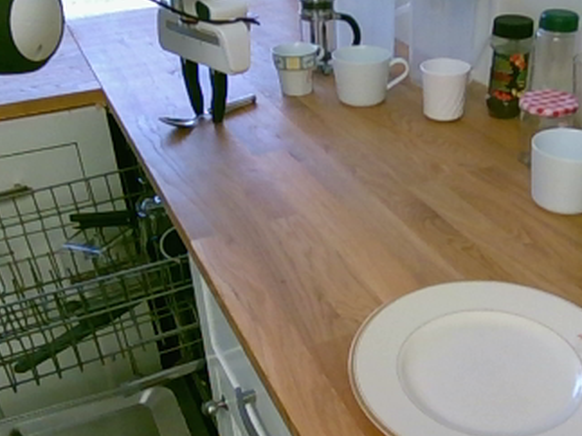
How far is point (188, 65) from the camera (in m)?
1.129
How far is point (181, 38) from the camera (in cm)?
110.0
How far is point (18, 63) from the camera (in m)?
0.597
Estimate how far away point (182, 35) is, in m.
1.093
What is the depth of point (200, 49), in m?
1.073
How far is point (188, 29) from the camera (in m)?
1.081
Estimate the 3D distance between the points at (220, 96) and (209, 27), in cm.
12.0
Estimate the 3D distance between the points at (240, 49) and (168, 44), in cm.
17.5
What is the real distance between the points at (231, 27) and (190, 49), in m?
0.112
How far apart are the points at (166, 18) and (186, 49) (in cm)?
6.2
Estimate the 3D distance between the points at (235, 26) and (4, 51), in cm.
48.6
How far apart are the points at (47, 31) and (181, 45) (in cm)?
52.2
